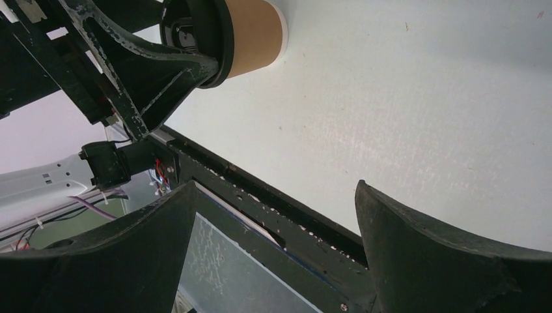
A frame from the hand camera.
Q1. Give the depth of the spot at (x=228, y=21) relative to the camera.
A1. 21.6 centimeters, roughly.

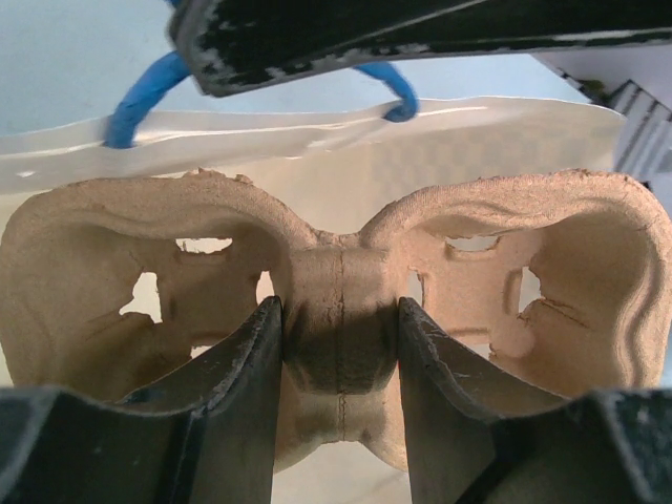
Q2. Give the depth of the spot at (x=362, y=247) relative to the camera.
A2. 13.2 centimeters, roughly.

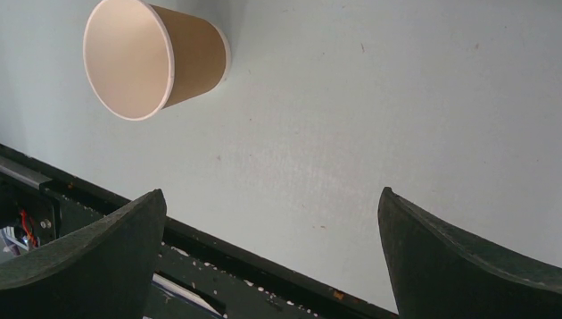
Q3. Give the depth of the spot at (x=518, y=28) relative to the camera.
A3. 24.0 centimeters, roughly.

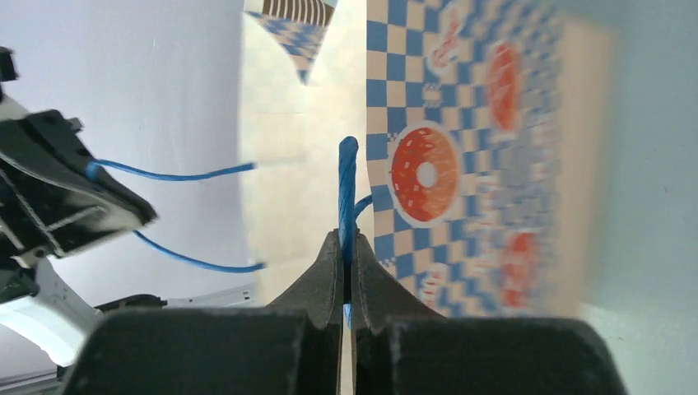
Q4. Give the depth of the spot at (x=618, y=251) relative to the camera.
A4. 35.8 centimeters, roughly.

